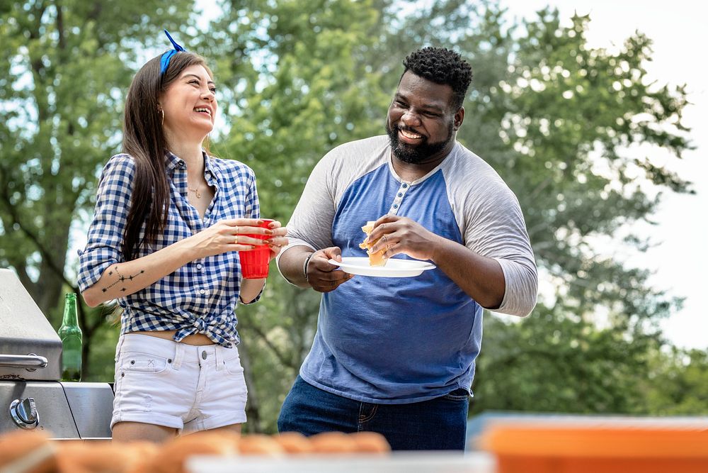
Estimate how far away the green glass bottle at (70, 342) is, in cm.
416.5
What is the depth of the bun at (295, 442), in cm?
230.2
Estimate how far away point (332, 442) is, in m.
2.29
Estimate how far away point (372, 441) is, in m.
2.27
